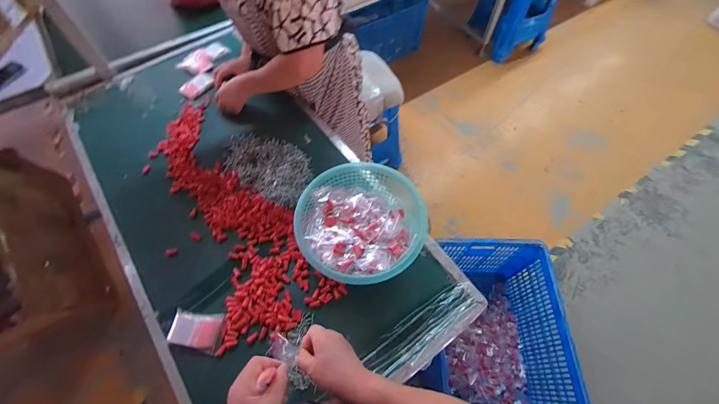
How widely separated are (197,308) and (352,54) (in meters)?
0.786

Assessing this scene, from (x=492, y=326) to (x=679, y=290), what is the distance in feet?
2.544

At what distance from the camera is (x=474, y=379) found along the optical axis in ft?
4.283

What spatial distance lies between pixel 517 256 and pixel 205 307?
116.2 centimetres

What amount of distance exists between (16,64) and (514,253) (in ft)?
6.124

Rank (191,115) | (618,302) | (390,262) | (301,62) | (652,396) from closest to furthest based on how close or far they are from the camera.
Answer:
(390,262), (301,62), (191,115), (652,396), (618,302)

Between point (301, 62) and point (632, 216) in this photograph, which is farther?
point (632, 216)

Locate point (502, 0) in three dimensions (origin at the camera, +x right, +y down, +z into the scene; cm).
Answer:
(83.7, -117.7, 192.3)

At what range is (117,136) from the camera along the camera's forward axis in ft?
3.088

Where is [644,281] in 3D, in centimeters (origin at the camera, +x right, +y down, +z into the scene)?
(127.0, 35.5, 146.5)

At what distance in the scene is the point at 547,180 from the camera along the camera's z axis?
1.704m

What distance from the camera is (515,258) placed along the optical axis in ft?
4.437

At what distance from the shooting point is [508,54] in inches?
87.10

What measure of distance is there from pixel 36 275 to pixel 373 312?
3.691 ft

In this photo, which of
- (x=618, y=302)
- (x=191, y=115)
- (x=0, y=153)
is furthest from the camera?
(x=618, y=302)

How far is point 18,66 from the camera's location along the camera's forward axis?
106.3cm

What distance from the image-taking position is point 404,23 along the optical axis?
2.072 m

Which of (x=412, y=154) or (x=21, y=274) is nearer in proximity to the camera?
(x=21, y=274)

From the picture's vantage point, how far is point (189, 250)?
0.763m

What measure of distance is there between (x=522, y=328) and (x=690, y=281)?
0.711 meters

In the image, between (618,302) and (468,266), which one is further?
(618,302)

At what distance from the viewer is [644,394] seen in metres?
1.359

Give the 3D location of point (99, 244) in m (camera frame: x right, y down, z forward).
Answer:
(-1.030, 0.170, 1.303)
